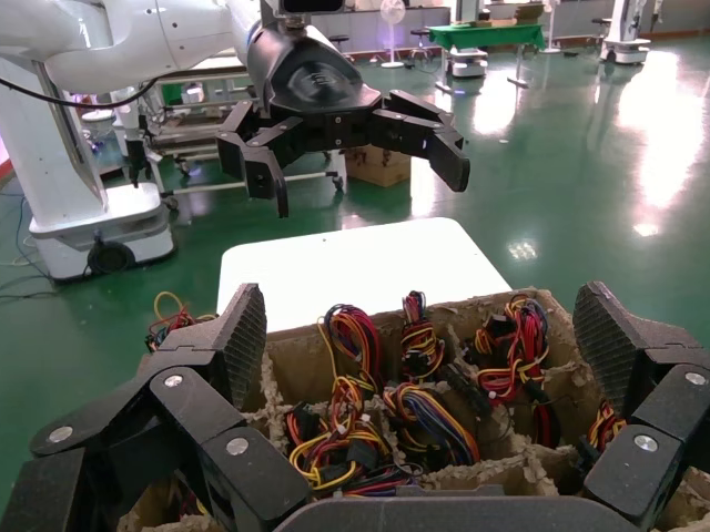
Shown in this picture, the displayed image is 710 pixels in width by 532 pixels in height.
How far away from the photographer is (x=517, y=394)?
1.270 feet

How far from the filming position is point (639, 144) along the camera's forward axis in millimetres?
3169

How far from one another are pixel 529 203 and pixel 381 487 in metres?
2.486

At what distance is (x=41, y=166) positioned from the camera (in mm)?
2056

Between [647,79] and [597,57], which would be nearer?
[647,79]

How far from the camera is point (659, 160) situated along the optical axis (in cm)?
293.5

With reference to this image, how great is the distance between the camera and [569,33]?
18.097 feet

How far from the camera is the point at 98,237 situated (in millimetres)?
2248

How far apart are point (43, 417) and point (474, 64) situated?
4.698 meters

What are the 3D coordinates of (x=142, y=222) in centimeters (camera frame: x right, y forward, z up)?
(-99.5, 233.8, 20.6)

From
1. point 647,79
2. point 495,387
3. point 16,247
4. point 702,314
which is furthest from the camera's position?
point 647,79

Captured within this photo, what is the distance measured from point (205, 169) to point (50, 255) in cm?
144.7

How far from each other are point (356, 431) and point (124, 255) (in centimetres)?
224.4

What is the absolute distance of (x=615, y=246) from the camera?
2.161m

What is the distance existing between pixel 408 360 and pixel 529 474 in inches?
5.21

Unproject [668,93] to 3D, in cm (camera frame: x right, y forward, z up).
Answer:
(279.5, 412.4, 154.1)

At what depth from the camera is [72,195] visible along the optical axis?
2151 mm

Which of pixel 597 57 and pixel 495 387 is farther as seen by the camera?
pixel 597 57

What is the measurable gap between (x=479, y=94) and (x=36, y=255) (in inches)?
144.81

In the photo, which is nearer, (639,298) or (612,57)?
(639,298)

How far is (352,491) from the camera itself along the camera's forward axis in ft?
0.997

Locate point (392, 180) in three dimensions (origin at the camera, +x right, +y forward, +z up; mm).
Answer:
(229, 2935, 521)

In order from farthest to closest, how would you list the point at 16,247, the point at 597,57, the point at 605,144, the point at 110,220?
the point at 597,57, the point at 605,144, the point at 16,247, the point at 110,220
